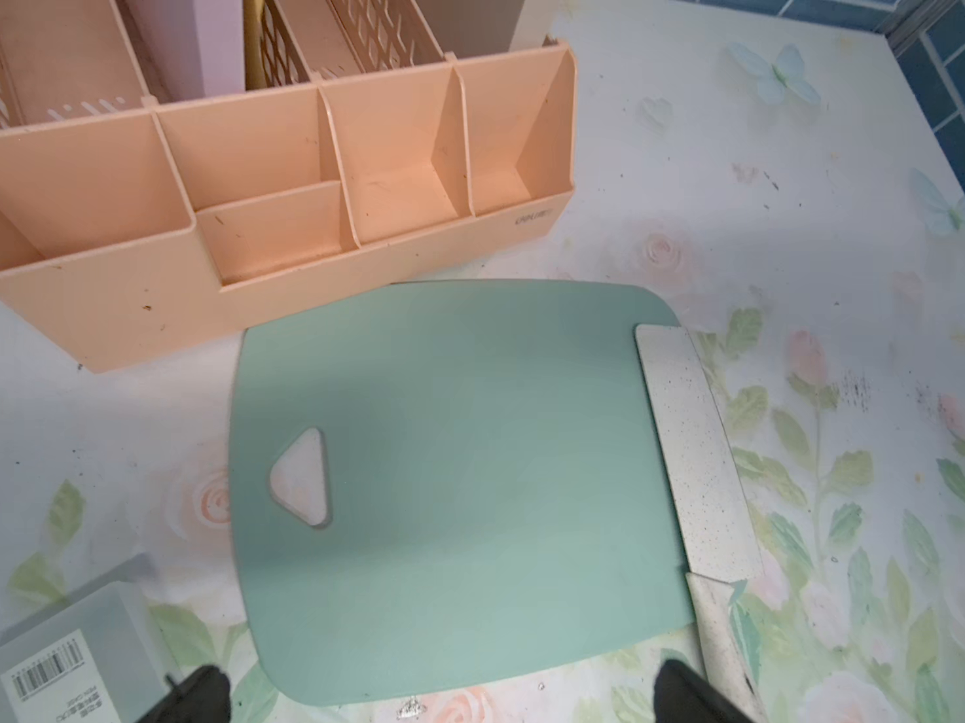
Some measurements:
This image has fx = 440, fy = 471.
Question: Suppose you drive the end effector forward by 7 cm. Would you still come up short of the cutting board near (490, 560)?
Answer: Yes.

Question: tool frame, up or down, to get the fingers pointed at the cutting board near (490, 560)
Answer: Down.

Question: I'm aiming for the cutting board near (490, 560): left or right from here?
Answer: right

